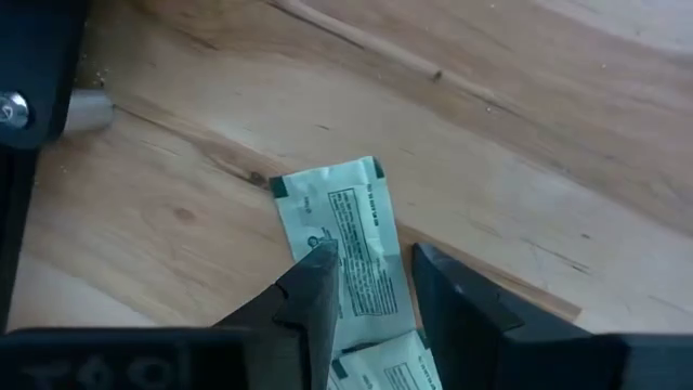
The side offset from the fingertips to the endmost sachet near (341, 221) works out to 1.2 cm left.
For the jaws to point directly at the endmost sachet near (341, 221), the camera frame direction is up.
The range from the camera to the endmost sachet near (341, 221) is 10.3 cm.
